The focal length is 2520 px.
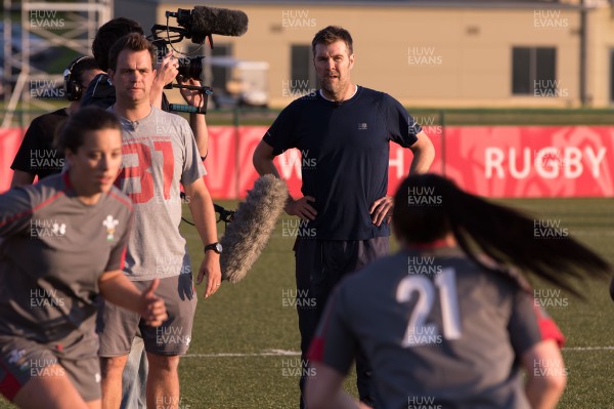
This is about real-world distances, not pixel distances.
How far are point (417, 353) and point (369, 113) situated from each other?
685 centimetres

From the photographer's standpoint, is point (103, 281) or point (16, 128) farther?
point (16, 128)

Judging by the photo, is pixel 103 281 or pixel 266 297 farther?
pixel 266 297

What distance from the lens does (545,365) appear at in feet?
23.6

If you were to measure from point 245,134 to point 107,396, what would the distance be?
3184cm

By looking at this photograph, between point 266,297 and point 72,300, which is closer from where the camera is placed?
point 72,300

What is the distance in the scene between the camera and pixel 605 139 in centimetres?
4281

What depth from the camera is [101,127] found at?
9187 mm

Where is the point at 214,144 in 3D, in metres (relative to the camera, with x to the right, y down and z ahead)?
(-1.59, -1.04, 43.22)

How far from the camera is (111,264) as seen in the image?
9.87 meters

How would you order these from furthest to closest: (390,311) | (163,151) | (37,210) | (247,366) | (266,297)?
(266,297) > (247,366) > (163,151) > (37,210) > (390,311)

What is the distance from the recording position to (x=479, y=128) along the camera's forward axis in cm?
4419

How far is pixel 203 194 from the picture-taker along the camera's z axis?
12297 millimetres

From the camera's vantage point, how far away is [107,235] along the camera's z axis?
31.7 ft

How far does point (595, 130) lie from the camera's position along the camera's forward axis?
1688 inches

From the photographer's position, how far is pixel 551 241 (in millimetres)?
7500

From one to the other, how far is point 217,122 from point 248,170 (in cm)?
1063

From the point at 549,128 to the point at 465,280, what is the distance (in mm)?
36327

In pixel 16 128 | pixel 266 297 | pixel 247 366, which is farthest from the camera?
pixel 16 128

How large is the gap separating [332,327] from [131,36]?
4777 millimetres

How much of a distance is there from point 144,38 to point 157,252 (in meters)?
1.02

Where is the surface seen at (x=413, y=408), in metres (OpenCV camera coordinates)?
(0.32, 0.61, 7.51)

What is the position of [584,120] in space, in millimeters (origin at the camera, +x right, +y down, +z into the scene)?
(6358, -1920, 57656)
